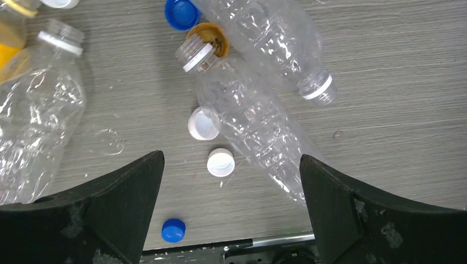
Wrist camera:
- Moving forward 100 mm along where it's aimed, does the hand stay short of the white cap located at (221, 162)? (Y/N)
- N
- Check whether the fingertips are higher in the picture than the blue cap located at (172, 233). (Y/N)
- Y.
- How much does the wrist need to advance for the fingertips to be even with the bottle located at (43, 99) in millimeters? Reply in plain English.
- In the gripper's forward direction, the gap from the tips to the bottle located at (43, 99) measures 70 mm.
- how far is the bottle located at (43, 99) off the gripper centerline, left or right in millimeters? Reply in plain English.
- The TCP must translate sideways to align with the bottle located at (43, 99), by 164 mm left.
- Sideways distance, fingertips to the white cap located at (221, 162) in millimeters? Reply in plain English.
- Compared with the fingertips, the white cap located at (221, 162) sits off to the side by 13 mm left.
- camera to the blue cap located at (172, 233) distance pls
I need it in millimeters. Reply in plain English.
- The camera is separated from the blue cap located at (172, 233) by 304 mm.
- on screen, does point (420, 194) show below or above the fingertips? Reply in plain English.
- Point (420, 194) appears below the fingertips in the picture.
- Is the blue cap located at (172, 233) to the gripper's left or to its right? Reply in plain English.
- Aligning the TCP with the blue cap located at (172, 233) requires a shift to the left.
